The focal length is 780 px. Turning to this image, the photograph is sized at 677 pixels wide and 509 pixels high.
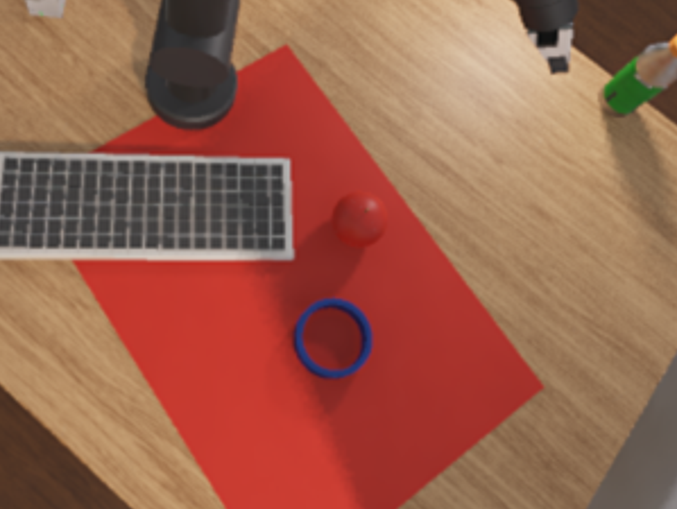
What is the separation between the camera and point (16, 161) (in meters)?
0.90

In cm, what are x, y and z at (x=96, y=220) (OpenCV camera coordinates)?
(-29.0, -4.0, 90.7)

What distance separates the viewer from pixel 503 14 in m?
1.12

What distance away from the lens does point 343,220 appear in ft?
3.06

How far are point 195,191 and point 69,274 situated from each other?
0.18 metres

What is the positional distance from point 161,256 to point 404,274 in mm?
300

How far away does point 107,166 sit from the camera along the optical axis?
3.027ft

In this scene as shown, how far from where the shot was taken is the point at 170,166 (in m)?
0.94

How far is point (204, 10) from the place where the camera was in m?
0.74

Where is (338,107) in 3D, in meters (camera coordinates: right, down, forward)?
(-0.001, -0.198, 1.028)

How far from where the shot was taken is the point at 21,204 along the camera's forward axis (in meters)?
0.89

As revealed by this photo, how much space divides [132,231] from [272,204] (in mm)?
173

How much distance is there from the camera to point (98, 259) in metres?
0.91

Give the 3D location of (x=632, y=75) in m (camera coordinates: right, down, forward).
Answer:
(0.386, -0.237, 1.033)

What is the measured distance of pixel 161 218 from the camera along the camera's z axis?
925 mm
